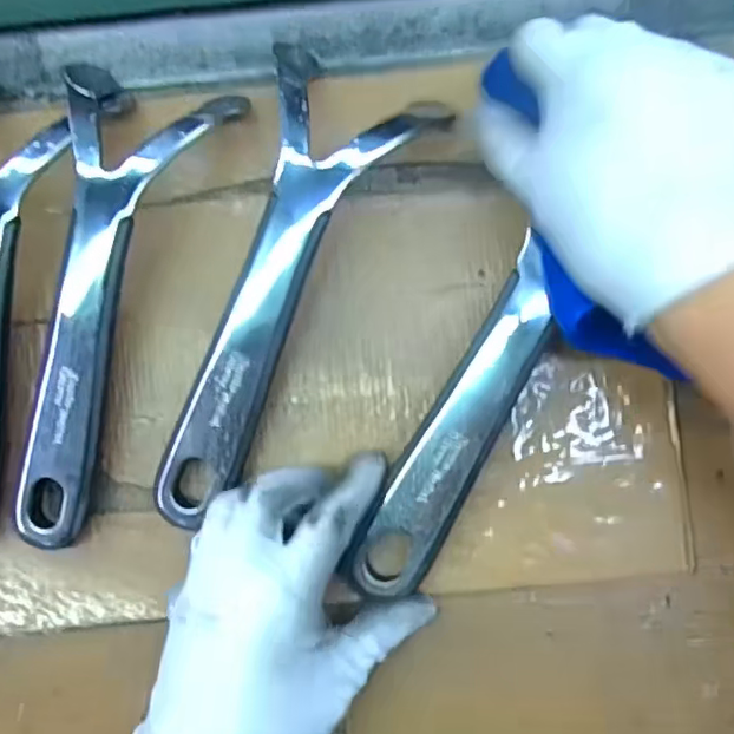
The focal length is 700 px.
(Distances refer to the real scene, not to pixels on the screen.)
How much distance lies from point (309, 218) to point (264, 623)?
163 millimetres

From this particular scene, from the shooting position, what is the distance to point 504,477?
31.4 centimetres

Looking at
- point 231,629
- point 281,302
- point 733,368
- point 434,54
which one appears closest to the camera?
point 733,368

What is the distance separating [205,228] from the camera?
1.073ft

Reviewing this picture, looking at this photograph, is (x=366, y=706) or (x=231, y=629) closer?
(x=231, y=629)

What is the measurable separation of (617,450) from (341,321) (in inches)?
5.34

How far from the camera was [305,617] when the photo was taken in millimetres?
268

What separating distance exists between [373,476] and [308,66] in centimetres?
19.5

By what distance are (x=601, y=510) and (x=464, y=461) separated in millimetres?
67

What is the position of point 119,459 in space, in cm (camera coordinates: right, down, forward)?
(-11.5, 4.3, 32.6)

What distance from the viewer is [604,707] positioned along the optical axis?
1.002 feet

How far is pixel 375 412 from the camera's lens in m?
0.320

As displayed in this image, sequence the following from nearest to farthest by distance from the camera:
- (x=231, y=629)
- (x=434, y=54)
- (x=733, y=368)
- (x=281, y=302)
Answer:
(x=733, y=368), (x=231, y=629), (x=281, y=302), (x=434, y=54)

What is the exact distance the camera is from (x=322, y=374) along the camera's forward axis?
323 millimetres

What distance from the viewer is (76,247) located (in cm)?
30.2

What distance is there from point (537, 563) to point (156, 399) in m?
0.189

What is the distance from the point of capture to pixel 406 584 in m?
0.300

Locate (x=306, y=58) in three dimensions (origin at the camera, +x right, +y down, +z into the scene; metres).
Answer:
(-0.029, -0.147, 0.334)

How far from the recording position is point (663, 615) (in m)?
0.303

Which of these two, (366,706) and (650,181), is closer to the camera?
(650,181)

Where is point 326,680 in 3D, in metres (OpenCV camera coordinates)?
(-0.016, 0.121, 0.273)

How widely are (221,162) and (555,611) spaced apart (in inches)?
10.14
